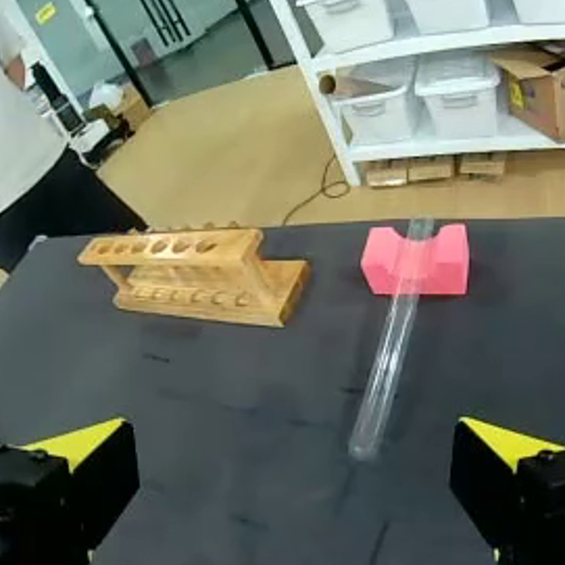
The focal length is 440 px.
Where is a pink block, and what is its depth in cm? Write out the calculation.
Position in the image: (445, 274)
Edge pixels: (361, 259), (468, 259)
Size in pixels = 468 - 361 = 107 px
True size ~ 8.4 cm
Depth = focal length * true size / size in pixels = 440 * 8.4 / 107 = 34.5 cm
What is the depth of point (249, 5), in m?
3.103
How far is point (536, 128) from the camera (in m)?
1.366
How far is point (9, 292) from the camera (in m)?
0.677
